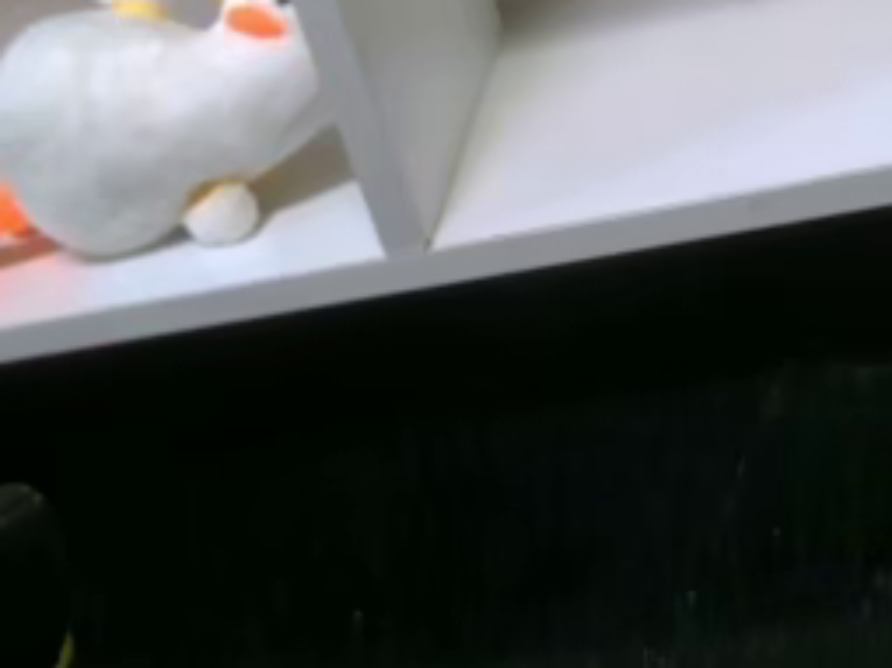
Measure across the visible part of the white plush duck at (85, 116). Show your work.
True size ~ 7.4 cm
Endpoints: (67, 16), (110, 253)
Apparent size = sqrt((110 - 67)**2 + (253 - 16)**2) = 241 px
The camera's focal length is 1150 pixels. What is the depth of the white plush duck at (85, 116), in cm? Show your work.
Distance = focal length * true size / apparent size = 1150 * 7.4 / 241 = 35.3 cm
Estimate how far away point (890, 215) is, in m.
0.34
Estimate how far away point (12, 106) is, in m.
0.34
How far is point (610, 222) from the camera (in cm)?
31.2
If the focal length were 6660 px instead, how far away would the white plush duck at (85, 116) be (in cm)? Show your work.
Distance = focal length * true size / apparent size = 6660 * 7.4 / 241 = 204.5 cm
